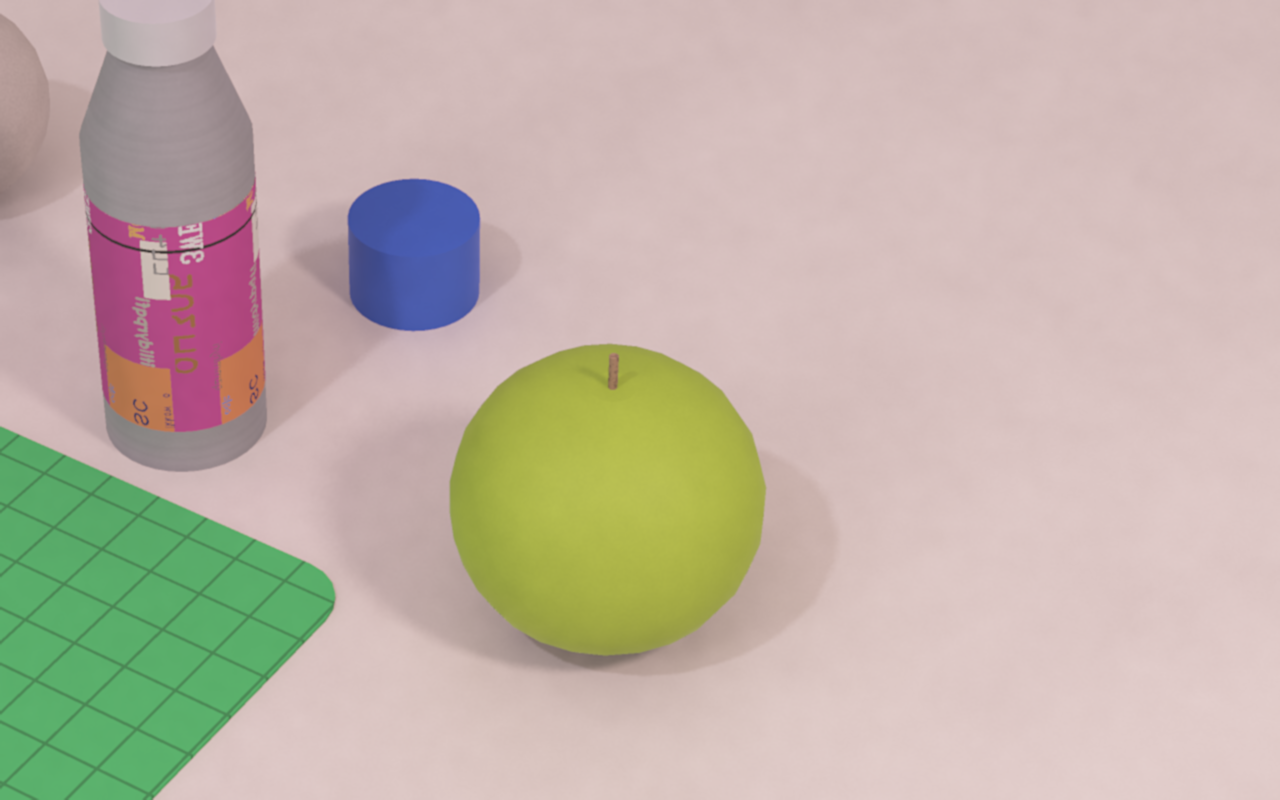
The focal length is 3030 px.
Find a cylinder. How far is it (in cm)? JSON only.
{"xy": [414, 254], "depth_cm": 89.8}
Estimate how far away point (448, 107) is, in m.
1.008
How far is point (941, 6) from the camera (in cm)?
106.9
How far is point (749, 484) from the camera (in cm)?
78.3
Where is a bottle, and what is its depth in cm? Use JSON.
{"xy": [173, 240], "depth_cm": 80.9}
